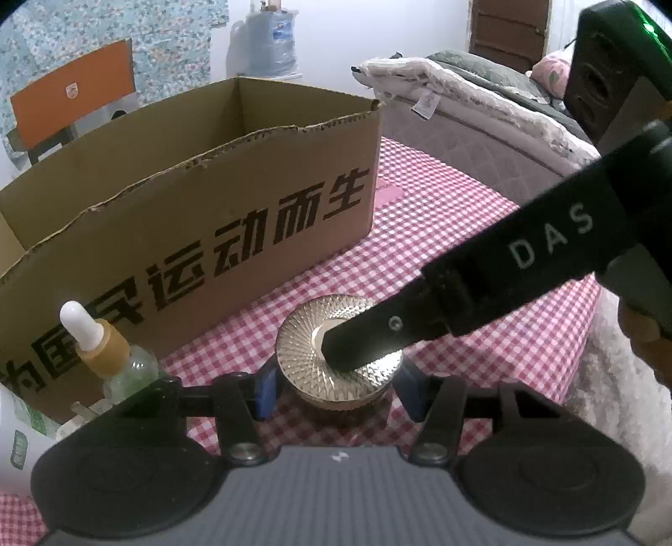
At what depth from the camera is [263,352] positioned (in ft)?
0.603

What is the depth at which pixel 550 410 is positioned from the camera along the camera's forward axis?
0.227 ft

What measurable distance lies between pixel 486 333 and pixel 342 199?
0.432ft

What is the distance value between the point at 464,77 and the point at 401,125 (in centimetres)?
20.5

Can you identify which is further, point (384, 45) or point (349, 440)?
point (384, 45)

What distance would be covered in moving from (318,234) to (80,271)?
0.497ft

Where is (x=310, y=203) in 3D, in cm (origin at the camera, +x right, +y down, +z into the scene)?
(-1.6, -5.1, 18.8)

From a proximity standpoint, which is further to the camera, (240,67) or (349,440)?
(240,67)

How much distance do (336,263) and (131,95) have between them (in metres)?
1.066

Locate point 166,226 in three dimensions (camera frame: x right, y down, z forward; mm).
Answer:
(-80, -28, 131)

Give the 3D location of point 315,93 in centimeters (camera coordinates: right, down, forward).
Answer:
(-1.6, -14.9, 21.0)

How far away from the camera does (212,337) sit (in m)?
0.191

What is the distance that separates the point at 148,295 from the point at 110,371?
56 mm

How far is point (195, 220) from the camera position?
0.141 meters

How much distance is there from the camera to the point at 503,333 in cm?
18.9

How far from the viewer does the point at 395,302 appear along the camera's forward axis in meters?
0.099

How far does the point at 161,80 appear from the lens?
1199mm

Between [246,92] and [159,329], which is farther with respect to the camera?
[246,92]

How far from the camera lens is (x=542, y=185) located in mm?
470

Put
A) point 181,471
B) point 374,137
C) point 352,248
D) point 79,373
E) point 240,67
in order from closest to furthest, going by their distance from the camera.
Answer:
point 181,471, point 79,373, point 374,137, point 352,248, point 240,67

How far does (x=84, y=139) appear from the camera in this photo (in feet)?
0.689

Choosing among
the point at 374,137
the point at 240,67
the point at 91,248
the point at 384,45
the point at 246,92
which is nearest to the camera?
the point at 91,248

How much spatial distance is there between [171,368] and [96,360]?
8.8cm
